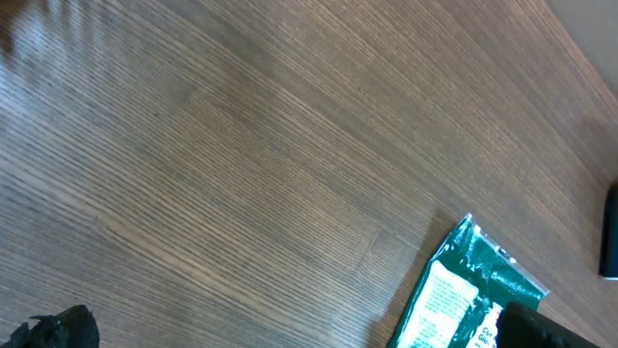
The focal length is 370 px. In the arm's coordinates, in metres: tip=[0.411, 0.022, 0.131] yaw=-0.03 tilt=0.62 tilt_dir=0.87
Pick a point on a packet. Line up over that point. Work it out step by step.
Packet: at (472, 280)
Going straight down, the gripper lands at: (210, 251)
Offset right in the image ~ 0.215 m
Offset up in the image ~ -0.034 m
Image right, in the arm's axes = (cos(yaw), sin(yaw)) = (cos(-0.03), sin(-0.03)) = (1.000, -0.030)
Image up, in the arm's axes = (-sin(yaw), cos(yaw)) = (0.030, 1.000)
Move = offset right * image right + offset up * image up = 0.215 * (1.000, -0.030) + (-0.034) * (0.030, 1.000) = (0.214, -0.040) m
New position = tip + move = (0.411, 0.022) + (0.214, -0.040) = (0.625, -0.018) m
Length of the move = sqrt(0.214**2 + (-0.040)**2) = 0.218 m
Lined up before moving (within 0.02 m)? 0.218 >= 0.02, so no
